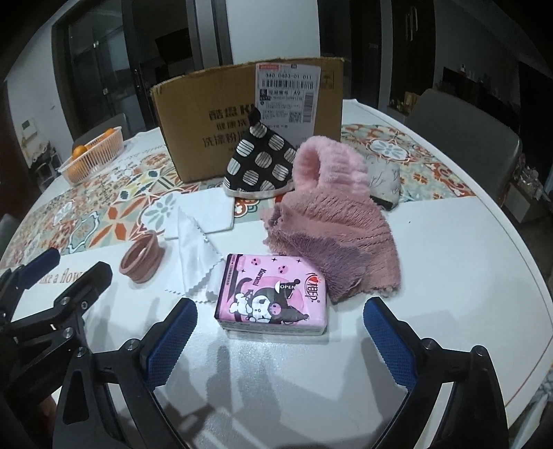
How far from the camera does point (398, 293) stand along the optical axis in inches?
5.90

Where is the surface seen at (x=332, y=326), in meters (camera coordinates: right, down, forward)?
(0.038, 0.063, 0.140)

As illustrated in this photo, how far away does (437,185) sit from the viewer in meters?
0.247

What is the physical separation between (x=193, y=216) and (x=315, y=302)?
6.58 inches

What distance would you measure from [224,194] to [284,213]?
0.114 metres

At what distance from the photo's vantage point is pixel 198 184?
0.906 feet

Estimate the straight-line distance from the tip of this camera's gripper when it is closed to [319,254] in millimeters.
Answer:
36

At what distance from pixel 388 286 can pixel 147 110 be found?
6.070ft

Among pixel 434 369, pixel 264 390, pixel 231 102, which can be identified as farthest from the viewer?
pixel 231 102

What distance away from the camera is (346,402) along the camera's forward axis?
0.102 m

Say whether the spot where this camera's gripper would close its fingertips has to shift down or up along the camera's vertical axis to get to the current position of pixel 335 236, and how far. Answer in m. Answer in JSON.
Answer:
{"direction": "up", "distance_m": 0.037}

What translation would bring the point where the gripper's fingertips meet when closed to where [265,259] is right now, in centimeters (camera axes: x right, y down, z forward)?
(-1.1, -2.2, 1.9)

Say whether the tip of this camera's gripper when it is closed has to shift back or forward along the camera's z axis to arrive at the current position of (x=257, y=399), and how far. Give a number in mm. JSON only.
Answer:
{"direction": "back", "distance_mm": 21}

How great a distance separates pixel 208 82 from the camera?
0.181m

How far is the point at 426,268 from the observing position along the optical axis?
0.531ft

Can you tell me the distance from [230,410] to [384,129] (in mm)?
540

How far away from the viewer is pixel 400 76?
1.606 m

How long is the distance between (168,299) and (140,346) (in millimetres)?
107

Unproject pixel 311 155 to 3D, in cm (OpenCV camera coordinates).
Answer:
(2.9, -7.7, 18.6)

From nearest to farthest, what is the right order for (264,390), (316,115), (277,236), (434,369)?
(434,369), (264,390), (277,236), (316,115)

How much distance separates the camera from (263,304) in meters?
0.127

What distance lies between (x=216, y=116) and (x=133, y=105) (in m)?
3.302

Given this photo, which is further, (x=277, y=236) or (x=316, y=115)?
(x=316, y=115)

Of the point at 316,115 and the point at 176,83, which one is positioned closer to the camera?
the point at 176,83

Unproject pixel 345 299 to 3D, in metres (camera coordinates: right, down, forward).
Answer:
(0.050, 0.047, 0.153)

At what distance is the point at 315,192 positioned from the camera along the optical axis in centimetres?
16.9

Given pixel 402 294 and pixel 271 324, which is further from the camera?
pixel 402 294
